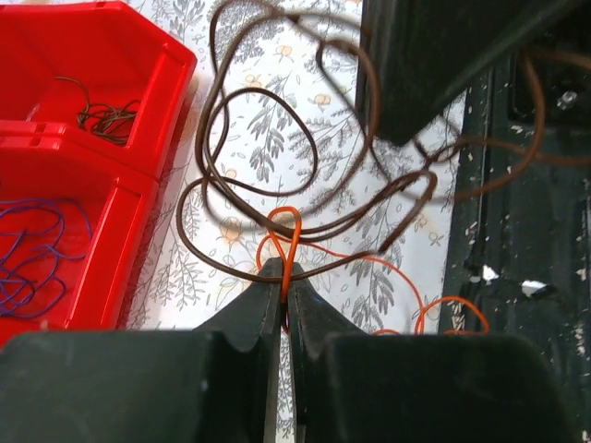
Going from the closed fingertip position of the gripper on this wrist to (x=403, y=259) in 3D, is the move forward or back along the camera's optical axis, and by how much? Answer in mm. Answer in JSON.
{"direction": "forward", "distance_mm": 96}

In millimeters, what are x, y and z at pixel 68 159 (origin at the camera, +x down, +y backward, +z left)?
(-41, -225, 138)

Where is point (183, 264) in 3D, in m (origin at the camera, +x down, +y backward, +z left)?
(0.029, -0.265, 0.077)

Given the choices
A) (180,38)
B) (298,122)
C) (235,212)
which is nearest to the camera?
(235,212)

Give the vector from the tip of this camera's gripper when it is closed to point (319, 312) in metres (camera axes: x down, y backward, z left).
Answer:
(0.004, 0.059, -0.009)

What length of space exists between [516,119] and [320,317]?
27.2cm

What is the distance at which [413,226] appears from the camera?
0.25 m

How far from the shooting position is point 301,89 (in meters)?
0.31

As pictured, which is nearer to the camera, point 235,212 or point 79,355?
point 79,355

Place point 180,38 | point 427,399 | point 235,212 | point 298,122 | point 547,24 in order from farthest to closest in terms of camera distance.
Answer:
1. point 180,38
2. point 298,122
3. point 235,212
4. point 547,24
5. point 427,399

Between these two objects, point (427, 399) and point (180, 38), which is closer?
point (427, 399)

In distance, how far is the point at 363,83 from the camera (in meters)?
0.09

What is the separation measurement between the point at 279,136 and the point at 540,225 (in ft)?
0.66

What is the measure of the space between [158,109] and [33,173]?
0.10 metres

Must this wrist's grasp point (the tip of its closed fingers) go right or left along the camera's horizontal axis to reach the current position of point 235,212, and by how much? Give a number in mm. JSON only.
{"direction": "left", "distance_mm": 38}

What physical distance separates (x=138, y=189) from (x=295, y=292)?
0.19 meters

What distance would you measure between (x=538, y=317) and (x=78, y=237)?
1.081 feet

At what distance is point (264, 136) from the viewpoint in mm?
298

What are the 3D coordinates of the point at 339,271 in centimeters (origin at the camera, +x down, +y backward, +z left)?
(3.2, -24.8, -3.5)

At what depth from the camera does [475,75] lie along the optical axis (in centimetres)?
8.4

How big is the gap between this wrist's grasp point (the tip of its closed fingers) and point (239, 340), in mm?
81

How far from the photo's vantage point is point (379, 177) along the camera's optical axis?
270 mm

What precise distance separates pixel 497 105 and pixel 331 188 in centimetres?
14.9

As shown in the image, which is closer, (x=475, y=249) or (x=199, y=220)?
(x=475, y=249)

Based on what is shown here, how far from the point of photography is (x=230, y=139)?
301mm

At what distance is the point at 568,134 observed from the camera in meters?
0.26

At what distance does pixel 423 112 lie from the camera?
89 millimetres
